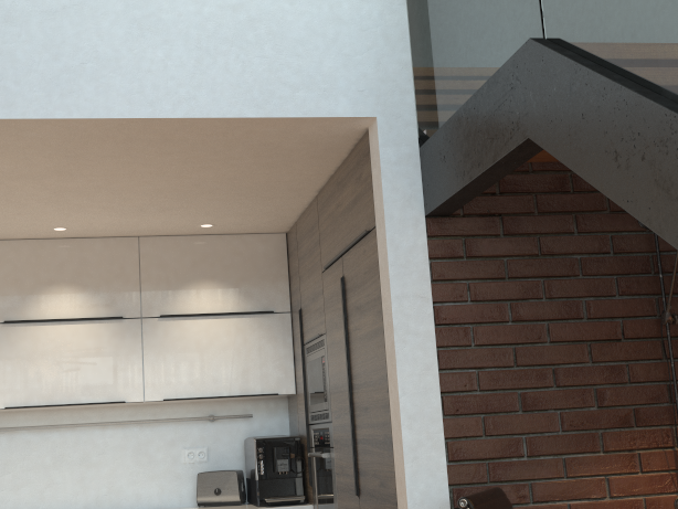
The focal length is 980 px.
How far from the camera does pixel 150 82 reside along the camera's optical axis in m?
3.61

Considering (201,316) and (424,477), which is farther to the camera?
(201,316)

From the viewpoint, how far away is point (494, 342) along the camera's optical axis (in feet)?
12.1

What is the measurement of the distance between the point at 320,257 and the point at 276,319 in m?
0.92

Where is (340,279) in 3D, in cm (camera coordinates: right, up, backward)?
(1, -11, -438)

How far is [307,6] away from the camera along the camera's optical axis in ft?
12.5

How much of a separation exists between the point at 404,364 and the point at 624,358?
865 millimetres

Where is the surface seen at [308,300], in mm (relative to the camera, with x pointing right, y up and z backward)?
(-162, -246, -5183)

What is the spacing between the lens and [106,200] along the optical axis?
472 centimetres

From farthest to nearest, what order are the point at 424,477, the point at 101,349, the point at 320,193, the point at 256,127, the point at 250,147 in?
the point at 101,349, the point at 320,193, the point at 250,147, the point at 256,127, the point at 424,477

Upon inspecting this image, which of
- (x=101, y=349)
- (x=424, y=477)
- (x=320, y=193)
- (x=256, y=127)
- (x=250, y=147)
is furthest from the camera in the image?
(x=101, y=349)

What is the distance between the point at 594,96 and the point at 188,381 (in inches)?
140

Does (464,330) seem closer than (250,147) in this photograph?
Yes

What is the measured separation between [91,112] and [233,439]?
2.78 m

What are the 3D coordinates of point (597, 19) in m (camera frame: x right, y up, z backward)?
(0.64, 0.59, -2.50)

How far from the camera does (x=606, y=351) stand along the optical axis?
12.4 ft

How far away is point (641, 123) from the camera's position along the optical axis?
2.23 meters

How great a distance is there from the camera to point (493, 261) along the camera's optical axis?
12.3ft

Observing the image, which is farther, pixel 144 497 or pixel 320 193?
pixel 144 497

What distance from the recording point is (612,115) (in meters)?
2.35

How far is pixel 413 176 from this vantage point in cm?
376

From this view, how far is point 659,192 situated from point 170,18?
215 centimetres

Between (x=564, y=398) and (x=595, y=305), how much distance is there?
0.38 meters
